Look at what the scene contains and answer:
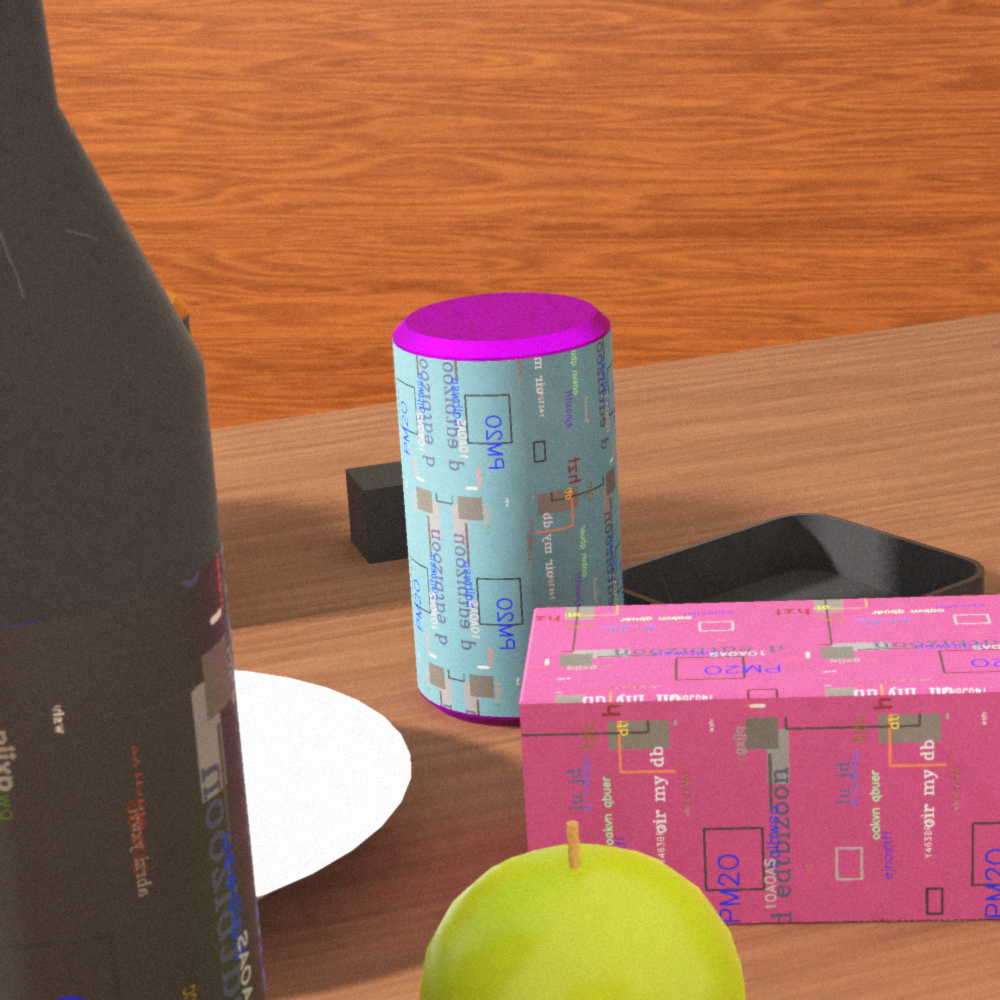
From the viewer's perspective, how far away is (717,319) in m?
3.42

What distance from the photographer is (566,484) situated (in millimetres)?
755

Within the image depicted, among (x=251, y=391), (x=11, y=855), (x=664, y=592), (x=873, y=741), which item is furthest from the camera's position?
(x=251, y=391)

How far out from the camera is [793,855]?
2.110 feet

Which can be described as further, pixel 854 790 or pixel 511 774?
pixel 511 774

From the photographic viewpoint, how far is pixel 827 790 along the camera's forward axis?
25.07 inches

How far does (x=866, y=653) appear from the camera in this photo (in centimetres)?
65.1

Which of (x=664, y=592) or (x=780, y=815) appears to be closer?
(x=780, y=815)

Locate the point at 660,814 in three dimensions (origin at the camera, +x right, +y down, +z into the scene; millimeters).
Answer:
(40, 79, 642)

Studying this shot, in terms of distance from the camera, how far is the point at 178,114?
3.51 meters

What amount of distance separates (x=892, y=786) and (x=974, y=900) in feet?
0.12

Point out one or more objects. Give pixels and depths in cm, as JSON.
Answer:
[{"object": "can", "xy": [503, 485], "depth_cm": 75.0}]

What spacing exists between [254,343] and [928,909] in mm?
2999

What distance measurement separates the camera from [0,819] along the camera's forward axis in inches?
18.62

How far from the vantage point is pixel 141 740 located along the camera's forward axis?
477 millimetres

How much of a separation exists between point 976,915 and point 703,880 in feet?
0.23

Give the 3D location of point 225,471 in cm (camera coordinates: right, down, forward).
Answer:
(-11.2, -1.2, 104.4)

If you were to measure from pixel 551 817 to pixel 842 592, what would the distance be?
0.25 metres
